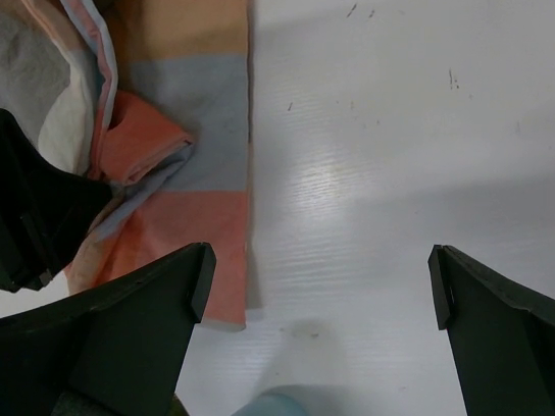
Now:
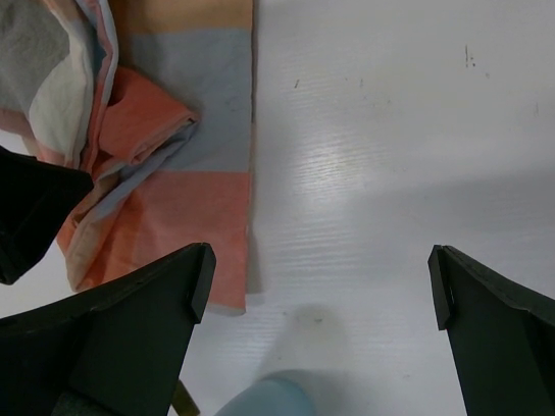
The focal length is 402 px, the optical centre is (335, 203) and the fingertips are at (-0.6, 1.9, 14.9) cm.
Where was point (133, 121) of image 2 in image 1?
[130, 143]
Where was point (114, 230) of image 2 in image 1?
[116, 250]
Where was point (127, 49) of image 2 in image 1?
[126, 75]
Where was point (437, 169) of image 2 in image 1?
[426, 184]
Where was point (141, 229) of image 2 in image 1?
[141, 249]
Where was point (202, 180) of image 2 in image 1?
[201, 200]
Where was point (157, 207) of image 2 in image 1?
[158, 226]
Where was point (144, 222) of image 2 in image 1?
[144, 242]
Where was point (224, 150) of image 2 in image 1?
[223, 170]
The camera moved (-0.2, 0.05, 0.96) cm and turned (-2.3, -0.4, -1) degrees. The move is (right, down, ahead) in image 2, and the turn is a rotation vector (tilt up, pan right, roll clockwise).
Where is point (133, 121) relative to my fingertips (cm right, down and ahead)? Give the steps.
In image 1: (130, 143)
Lens distortion: small
Corrected for the turn = (130, 143) rotated by (2.3, 0.4, 1) degrees = (133, 123)
Shift in y = 123 - 121 = 2 px, too small to triangulate
Depth by eye: about 26.5 cm
Right of the camera: about -13.5 cm
Down from the camera: about -5.4 cm
Offset = (right, down, depth) - fingertips = (-13.5, -5.4, 26.5) - (-0.6, 1.9, 14.9) = (-12.9, -7.3, 11.6) cm
Between the fingers? no
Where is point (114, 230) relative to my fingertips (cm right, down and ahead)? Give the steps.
In image 1: (116, 250)
Lens distortion: small
Corrected for the turn = (116, 250) rotated by (2.3, 0.4, 1) degrees = (120, 230)
Shift in x = 120 - 114 = 6 px, too small to triangulate
Depth by eye: about 30.9 cm
Right of the camera: about -17.2 cm
Down from the camera: about 2.2 cm
Offset = (right, down, depth) - fingertips = (-17.2, 2.2, 30.9) - (-0.6, 1.9, 14.9) = (-16.6, 0.3, 16.0) cm
Between the fingers? no
